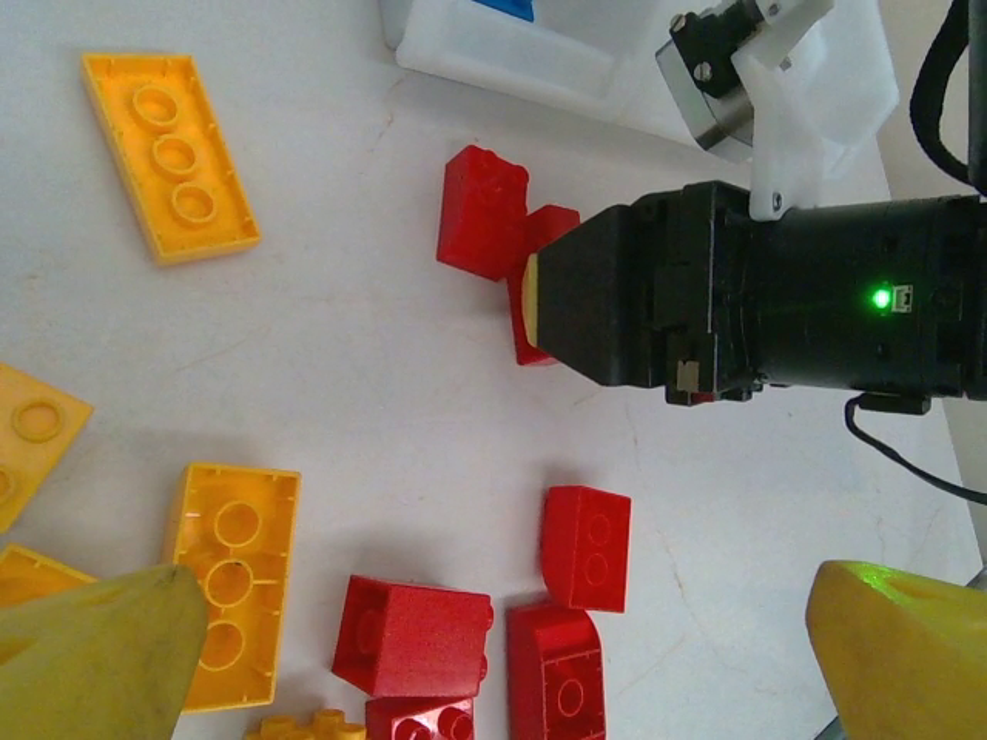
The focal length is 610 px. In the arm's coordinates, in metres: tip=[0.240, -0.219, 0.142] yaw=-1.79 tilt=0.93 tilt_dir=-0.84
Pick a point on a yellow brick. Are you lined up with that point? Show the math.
Yellow brick: pixel (173, 158)
Spot straight below the gripper: (279, 567)
Error right in the picture ≈ -0.040 m
Error up in the picture ≈ 0.124 m
Picture right, in the arm's axes = (cos(yaw), sin(yaw)) = (cos(-1.79), sin(-1.79)) = (-0.217, -0.976)
Picture up, in the arm's axes = (-sin(yaw), cos(yaw)) = (0.976, -0.217)
Move = error right × picture right + error up × picture up = -0.040 × (-0.217, -0.976) + 0.124 × (0.976, -0.217) = (0.130, 0.012) m
Goal = tip + move = (0.240, -0.219) + (0.130, 0.012) = (0.370, -0.207) m
Distance to move = √(0.130² + 0.012²) = 0.131 m
Lined up (within 0.02 m)? 0.131 ≥ 0.02, so no
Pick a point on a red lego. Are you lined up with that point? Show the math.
Red lego: pixel (412, 640)
Spot straight below the gripper: (279, 567)
Error right in the picture ≈ 0.040 m
Error up in the picture ≈ -0.023 m
Picture right, in the arm's axes = (cos(yaw), sin(yaw)) = (cos(-1.79), sin(-1.79)) = (-0.217, -0.976)
Picture up, in the arm's axes = (-sin(yaw), cos(yaw)) = (0.976, -0.217)
Move = error right × picture right + error up × picture up = 0.040 × (-0.217, -0.976) + (-0.023) × (0.976, -0.217) = (-0.031, -0.034) m
Goal = tip + move = (0.240, -0.219) + (-0.031, -0.034) = (0.209, -0.253) m
Distance to move = √((-0.031)² + (-0.034)²) = 0.046 m
Lined up (within 0.02 m)? 0.046 ≥ 0.02, so no
